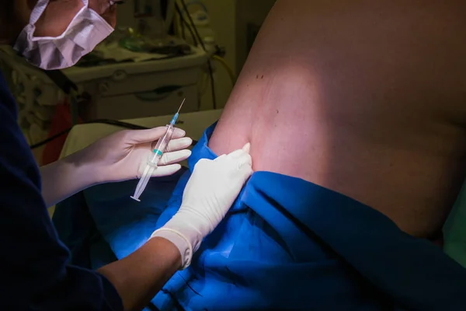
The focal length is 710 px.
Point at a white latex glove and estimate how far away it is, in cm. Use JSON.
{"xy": [206, 200], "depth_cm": 99.3}
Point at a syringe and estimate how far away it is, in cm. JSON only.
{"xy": [156, 156], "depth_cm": 108.5}
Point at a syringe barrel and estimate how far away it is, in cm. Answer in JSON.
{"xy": [161, 146], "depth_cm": 109.0}
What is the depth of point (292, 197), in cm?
92.8
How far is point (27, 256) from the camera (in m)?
0.756
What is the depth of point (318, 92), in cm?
98.0
